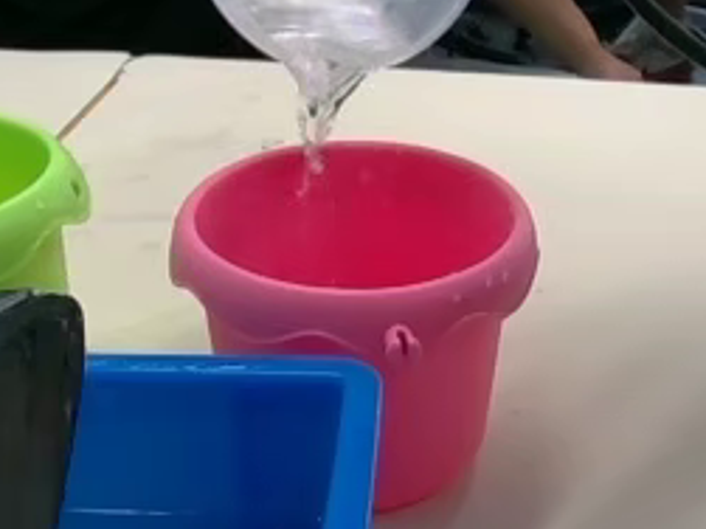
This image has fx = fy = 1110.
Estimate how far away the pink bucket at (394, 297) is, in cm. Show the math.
Physical size ≈ 11.3 cm
Endpoints: (252, 158), (491, 393)
Size in pixels = sqrt((491 - 252)^2 + (393 - 158)^2) = 335 px
Depth = focal length * physical size / size in pixels = 1110 * 11.3 / 335 = 37.4 cm
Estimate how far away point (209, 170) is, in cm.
55.9
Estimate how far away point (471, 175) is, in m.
0.363
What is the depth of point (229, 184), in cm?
36.0
